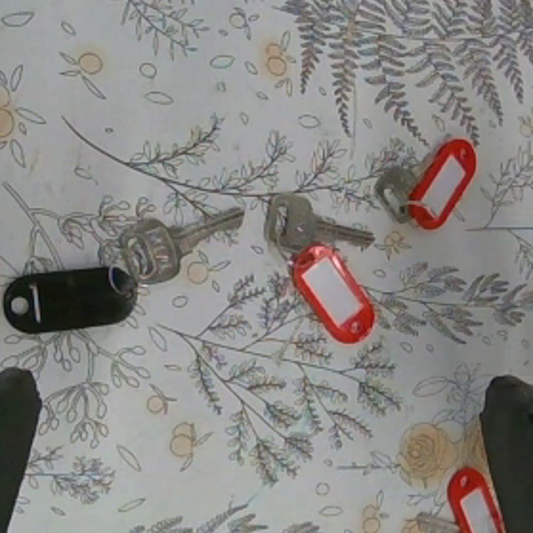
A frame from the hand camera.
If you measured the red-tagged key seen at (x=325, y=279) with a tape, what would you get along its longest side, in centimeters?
I'd say 4.7 cm.
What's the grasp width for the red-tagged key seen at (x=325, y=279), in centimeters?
It's about 2.2 cm across.
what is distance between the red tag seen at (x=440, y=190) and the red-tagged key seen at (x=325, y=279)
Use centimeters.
About 7.3 cm.
